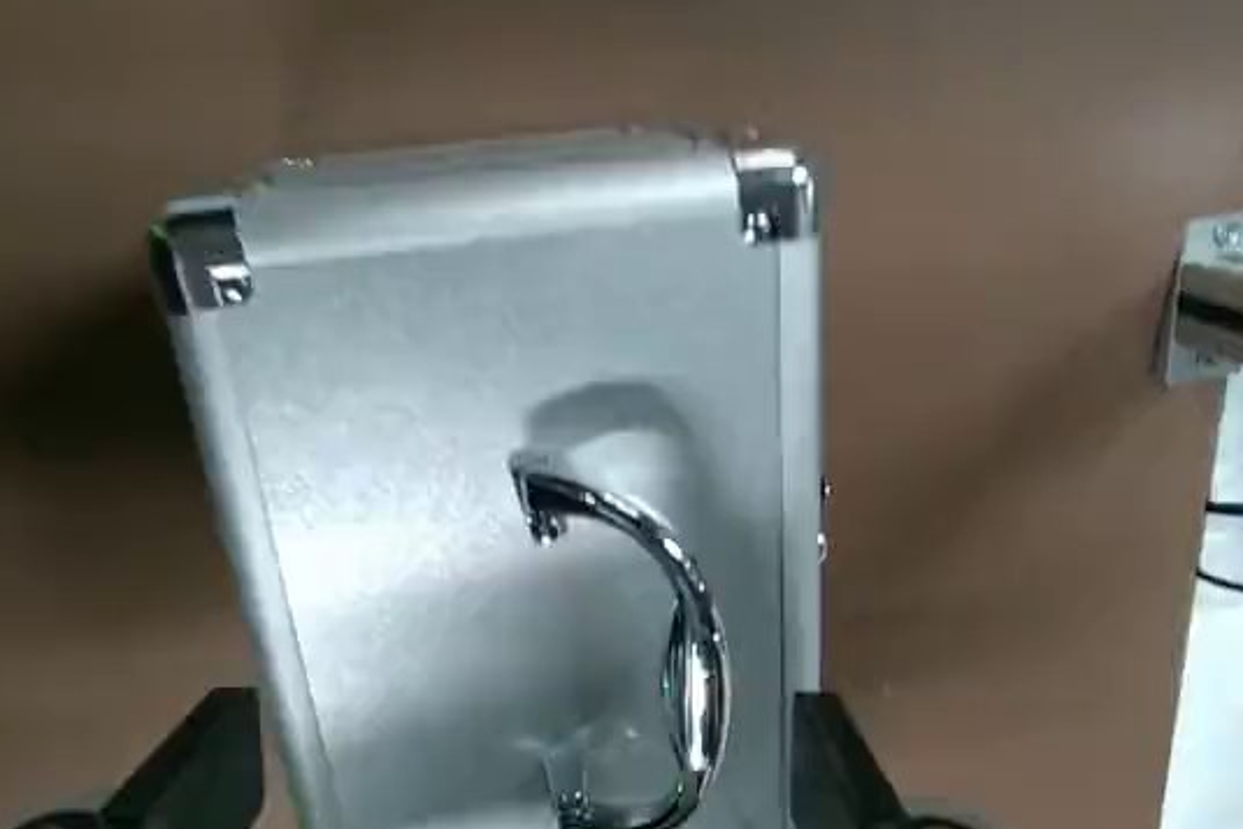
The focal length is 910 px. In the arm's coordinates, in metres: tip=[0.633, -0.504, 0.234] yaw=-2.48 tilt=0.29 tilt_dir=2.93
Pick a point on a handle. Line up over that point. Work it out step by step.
Handle: at (700, 695)
Going straight down, the gripper lands at: (494, 511)
Offset right in the image ≈ 0.049 m
Offset up in the image ≈ -0.046 m
Image right, in the arm's axes = (cos(yaw), sin(yaw)) = (cos(-2.48), sin(-2.48)) = (-0.789, -0.614)
Image up, in the arm's axes = (-sin(yaw), cos(yaw)) = (0.614, -0.789)
Move = offset right × image right + offset up × image up = 0.049 × (-0.789, -0.614) + (-0.046) × (0.614, -0.789) = (-0.067, 0.006) m
Target = tip + move = (0.633, -0.504) + (-0.067, 0.006) = (0.566, -0.498) m
Length of the move = √((-0.067)² + 0.006²) = 0.067 m
Lined up before the move (within 0.02 m)? 0.067 ≥ 0.02, so no
